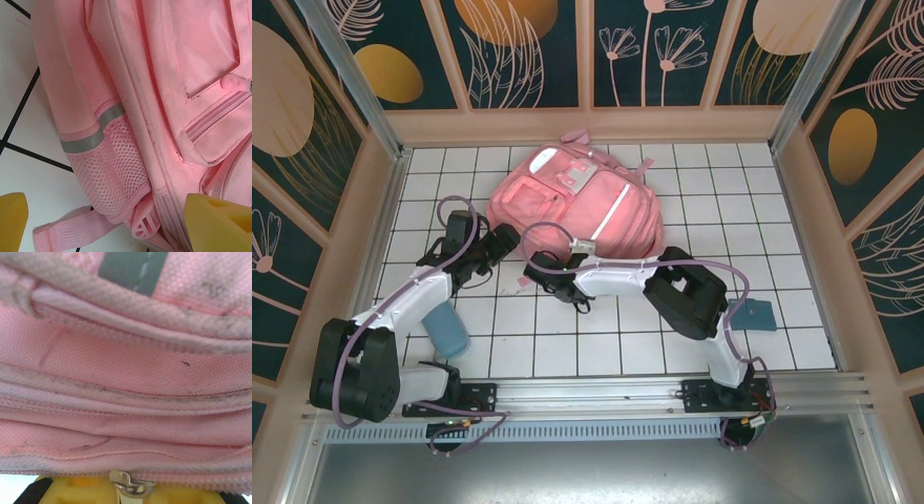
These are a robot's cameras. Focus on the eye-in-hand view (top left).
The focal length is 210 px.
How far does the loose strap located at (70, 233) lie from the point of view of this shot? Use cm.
Roughly 18.4 cm.

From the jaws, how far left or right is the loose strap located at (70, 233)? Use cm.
Left by 3.1 cm.

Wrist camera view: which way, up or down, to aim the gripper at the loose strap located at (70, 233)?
Down.

